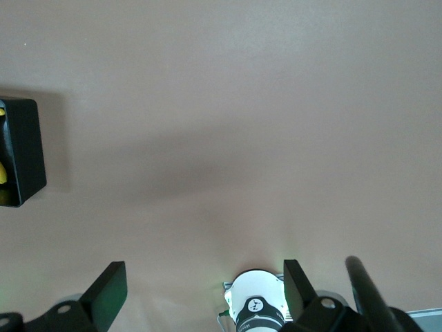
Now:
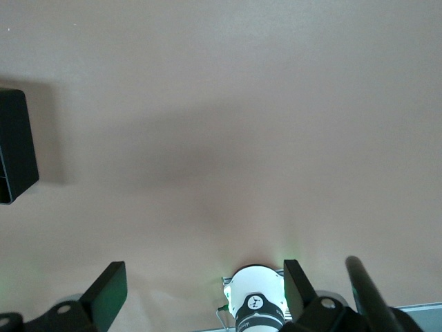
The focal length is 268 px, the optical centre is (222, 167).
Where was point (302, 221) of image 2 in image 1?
[300, 225]
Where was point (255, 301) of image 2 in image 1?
[256, 303]
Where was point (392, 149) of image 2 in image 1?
[385, 153]
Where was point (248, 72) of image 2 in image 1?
[246, 81]
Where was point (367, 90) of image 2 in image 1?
[358, 98]
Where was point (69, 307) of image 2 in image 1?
on the gripper
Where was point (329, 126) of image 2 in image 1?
[323, 132]
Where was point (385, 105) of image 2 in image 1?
[376, 111]
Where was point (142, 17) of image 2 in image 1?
[147, 32]
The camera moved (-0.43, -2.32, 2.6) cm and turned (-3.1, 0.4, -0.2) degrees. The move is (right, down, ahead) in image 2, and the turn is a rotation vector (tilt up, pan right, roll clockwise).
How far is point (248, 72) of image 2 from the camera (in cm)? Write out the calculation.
Same point in image 1: (246, 81)
Lens distortion: small
Corrected for the turn = (246, 81) rotated by (3.1, -0.4, 0.2) degrees = (245, 65)
Parallax in y = 65 - 72 = -7 px, too small to triangulate
Depth ≈ 55.3 cm
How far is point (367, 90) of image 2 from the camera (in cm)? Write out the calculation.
Same point in image 1: (358, 98)
Lens distortion: small
Corrected for the turn = (358, 98) rotated by (3.1, -0.4, 0.2) degrees = (358, 83)
Parallax in x = 358 - 367 = -9 px, too small to triangulate
Depth ≈ 55.5 cm
